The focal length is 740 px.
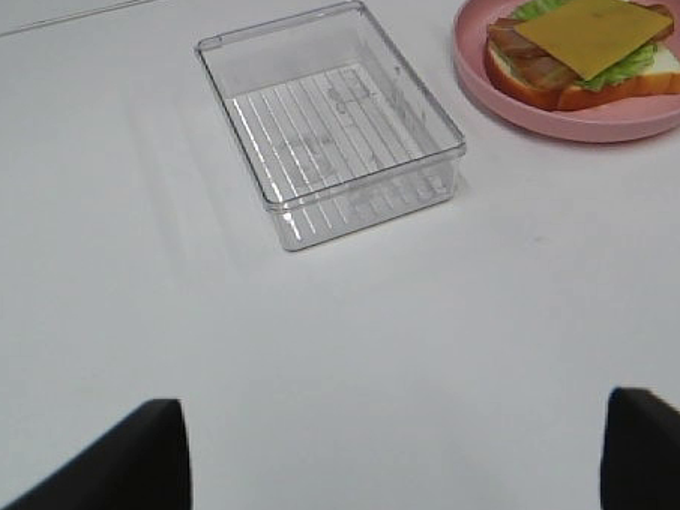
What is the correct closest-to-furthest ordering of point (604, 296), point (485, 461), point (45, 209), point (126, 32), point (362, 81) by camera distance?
1. point (485, 461)
2. point (604, 296)
3. point (45, 209)
4. point (362, 81)
5. point (126, 32)

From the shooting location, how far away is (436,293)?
447mm

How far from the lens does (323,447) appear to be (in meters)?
0.388

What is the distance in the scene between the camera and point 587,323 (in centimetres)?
42.4

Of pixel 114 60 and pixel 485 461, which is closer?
pixel 485 461

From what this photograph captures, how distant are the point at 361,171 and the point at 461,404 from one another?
0.635ft

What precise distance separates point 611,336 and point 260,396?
20.1 cm

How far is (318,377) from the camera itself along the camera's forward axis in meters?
0.416

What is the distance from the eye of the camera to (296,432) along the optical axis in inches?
15.57

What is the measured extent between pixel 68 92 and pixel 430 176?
31.2 cm

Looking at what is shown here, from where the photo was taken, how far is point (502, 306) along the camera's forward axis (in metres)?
0.437

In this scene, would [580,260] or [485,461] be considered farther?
[580,260]

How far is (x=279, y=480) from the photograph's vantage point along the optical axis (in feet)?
1.243

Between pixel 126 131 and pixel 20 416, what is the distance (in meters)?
0.235

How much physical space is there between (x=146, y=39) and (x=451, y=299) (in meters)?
0.373

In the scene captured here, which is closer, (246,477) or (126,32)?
(246,477)

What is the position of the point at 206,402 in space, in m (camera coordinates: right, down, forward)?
(-0.072, 0.081, 0.412)

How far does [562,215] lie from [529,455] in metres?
0.173

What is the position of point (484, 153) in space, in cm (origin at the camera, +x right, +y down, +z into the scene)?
(10.3, -7.3, 52.3)

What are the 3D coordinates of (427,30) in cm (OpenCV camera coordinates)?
(7.4, -19.1, 62.7)

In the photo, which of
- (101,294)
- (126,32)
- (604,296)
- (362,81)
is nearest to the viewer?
(604,296)

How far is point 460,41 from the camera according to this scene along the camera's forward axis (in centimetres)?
58.1

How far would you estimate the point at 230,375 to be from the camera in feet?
1.384
